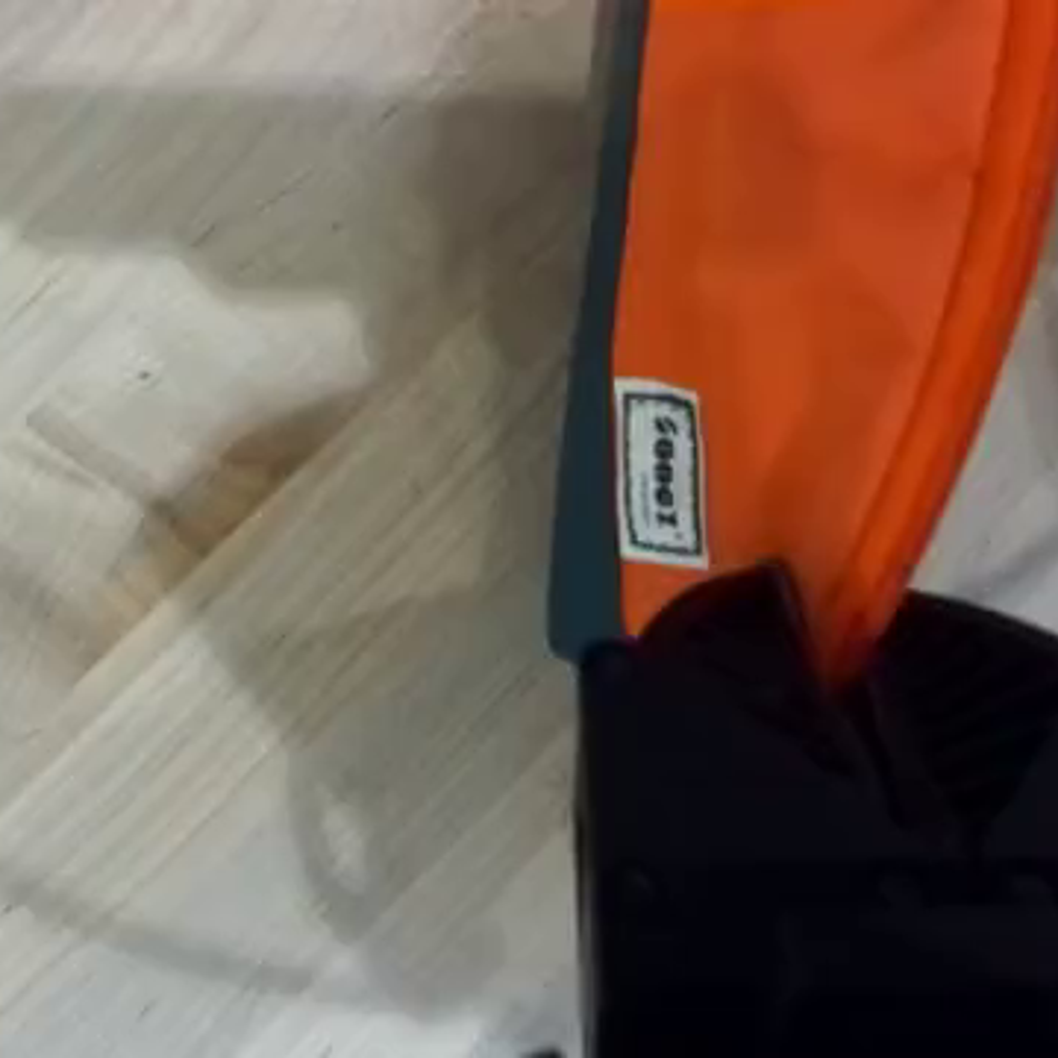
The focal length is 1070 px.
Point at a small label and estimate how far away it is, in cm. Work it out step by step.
Position in the image: (662, 436)
Edge pixels: (657, 384), (664, 564)
Apparent span = sqrt((664 - 657)**2 + (564 - 384)**2) = 180 px
Physical span ~ 3.4 cm
Distance from the camera = focal length * physical span / apparent span = 1070 * 3.4 / 180 = 20.2 cm
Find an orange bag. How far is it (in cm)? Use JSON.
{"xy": [839, 130], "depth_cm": 18.3}
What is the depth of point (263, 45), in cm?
22.4
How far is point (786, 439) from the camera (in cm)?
18.9
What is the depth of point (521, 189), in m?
0.24
